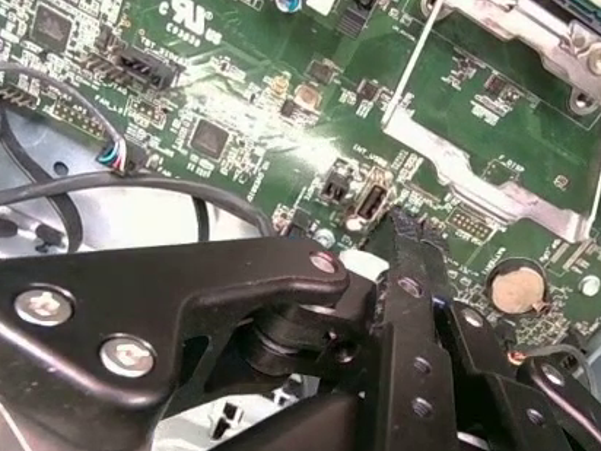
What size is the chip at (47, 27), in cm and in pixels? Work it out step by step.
Actual span: about 1.3 cm
Endpoints: (32, 22), (71, 35)
Span in pixels = sqrt((71 - 32)^2 + (35 - 22)^2) = 41 px
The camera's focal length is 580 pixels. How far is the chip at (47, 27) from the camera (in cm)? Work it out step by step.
Distance = focal length * actual span / span in pixels = 580 * 1.3 / 41 = 18.4 cm
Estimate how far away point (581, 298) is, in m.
0.220
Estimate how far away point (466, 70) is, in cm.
18.1
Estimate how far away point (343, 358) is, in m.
0.117
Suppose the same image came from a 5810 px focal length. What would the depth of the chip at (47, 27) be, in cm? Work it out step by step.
Distance = focal length * actual span / span in pixels = 5810 * 1.3 / 41 = 184.2 cm
